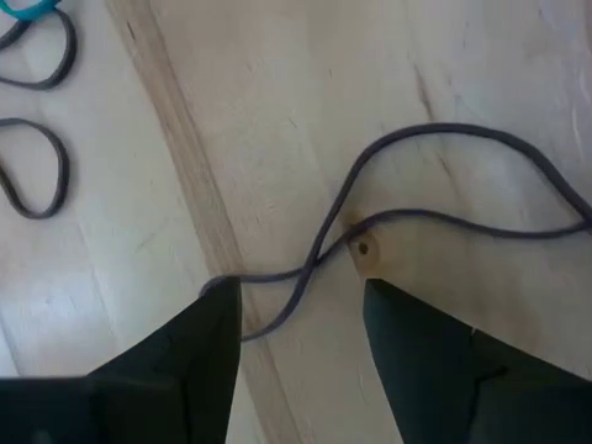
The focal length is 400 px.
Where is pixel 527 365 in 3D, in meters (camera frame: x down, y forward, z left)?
(0.022, 0.063, -0.035)

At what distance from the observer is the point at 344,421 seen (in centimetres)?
11.5

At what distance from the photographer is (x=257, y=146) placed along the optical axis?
0.118 metres

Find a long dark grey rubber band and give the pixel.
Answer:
(450, 215)

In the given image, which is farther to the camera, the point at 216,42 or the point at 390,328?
the point at 216,42

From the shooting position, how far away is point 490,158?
102mm

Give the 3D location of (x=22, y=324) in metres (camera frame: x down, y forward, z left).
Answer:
(0.040, 0.147, 0.106)

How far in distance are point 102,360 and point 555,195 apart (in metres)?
0.147

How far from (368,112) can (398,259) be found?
0.040m

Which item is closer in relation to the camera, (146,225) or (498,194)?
(498,194)

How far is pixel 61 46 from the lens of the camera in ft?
0.441

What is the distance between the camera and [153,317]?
13.0 centimetres

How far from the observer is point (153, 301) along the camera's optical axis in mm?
130

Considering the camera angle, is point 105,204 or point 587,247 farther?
point 105,204

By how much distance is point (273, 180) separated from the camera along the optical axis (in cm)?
11.7

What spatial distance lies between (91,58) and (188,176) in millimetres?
55

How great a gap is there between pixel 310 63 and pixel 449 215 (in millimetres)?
56

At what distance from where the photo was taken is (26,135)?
0.141 m
